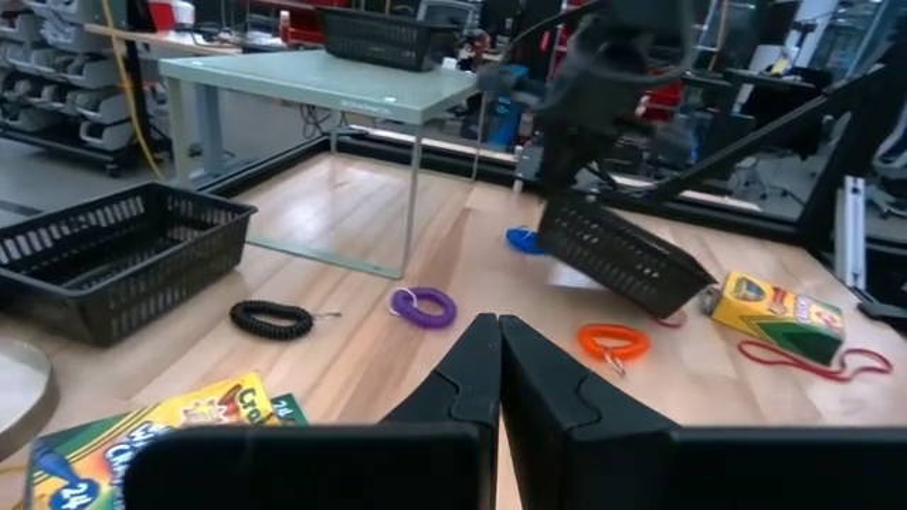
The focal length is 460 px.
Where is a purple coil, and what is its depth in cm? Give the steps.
Pixel: (404, 305)
Edges: (390, 308), (455, 308)
Span in the image = 455 - 390 = 65 px
Actual span: about 5.3 cm
Depth = focal length * actual span / span in the image = 460 * 5.3 / 65 = 37.5 cm
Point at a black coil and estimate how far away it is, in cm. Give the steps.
Pixel: (247, 309)
Edges: (230, 313), (312, 328)
Span in the image = sqrt((312 - 230)^2 + (328 - 313)^2) = 83 px
Actual span: about 6.1 cm
Depth = focal length * actual span / span in the image = 460 * 6.1 / 83 = 33.8 cm
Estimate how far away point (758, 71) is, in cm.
339.4
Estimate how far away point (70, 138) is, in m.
2.50
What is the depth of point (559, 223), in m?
0.40
